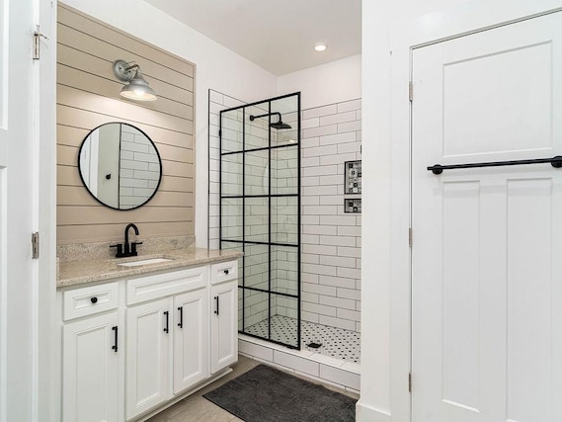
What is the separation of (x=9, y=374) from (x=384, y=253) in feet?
5.74

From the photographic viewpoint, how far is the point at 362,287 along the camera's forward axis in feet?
6.33

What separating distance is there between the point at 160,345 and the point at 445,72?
2.30 m

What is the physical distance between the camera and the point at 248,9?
2.63 meters

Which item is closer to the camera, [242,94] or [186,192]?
[186,192]

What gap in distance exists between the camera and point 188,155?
2884mm

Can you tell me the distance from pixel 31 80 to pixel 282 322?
2529mm

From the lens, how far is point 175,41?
2773mm

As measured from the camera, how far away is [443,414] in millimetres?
1667

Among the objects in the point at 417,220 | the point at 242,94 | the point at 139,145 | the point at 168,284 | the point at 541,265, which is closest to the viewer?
the point at 541,265

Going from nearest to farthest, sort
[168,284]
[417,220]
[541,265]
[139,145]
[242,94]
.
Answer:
[541,265] < [417,220] < [168,284] < [139,145] < [242,94]

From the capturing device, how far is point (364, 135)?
1.94m

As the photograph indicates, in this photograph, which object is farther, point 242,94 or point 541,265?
point 242,94

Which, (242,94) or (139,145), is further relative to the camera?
(242,94)

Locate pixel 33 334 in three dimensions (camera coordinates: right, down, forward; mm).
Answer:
(-908, 452, 1129)

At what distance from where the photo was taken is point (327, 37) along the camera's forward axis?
307 centimetres

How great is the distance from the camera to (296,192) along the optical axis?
2707mm

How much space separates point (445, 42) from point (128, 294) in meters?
2.24

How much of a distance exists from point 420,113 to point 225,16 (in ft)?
6.49

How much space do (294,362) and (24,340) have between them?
201 cm

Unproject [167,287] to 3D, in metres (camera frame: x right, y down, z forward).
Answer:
(-0.75, 0.50, 2.05)

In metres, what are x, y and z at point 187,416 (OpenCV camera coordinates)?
(-0.61, 1.34, 2.03)

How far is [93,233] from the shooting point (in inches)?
87.6
